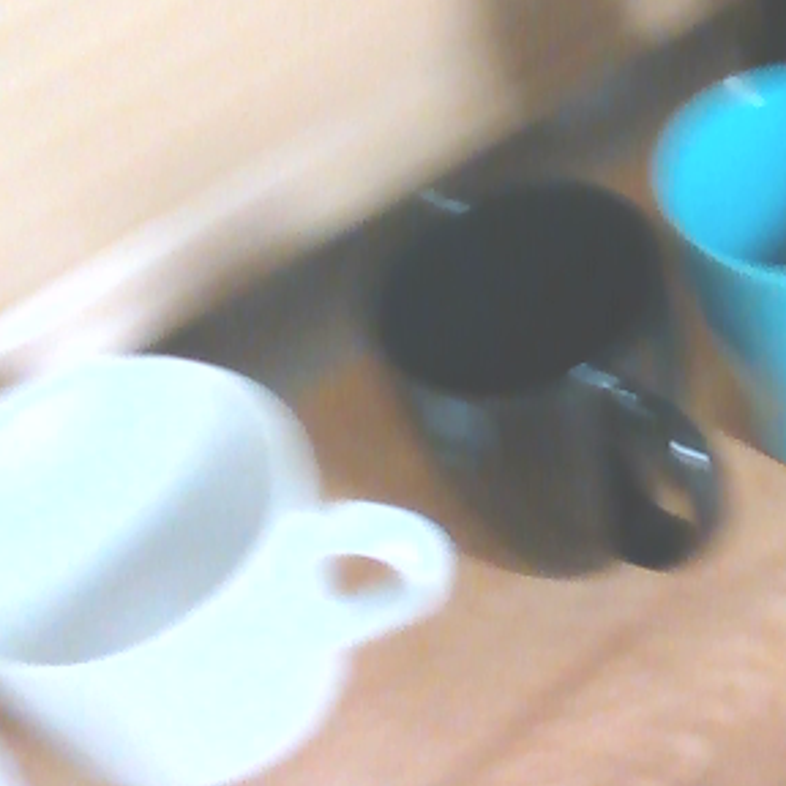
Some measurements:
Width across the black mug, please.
7.0cm, roughly.
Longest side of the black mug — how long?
Somewhere around 10.8cm.
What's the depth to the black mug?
It's roughly 48.4cm from the lens.
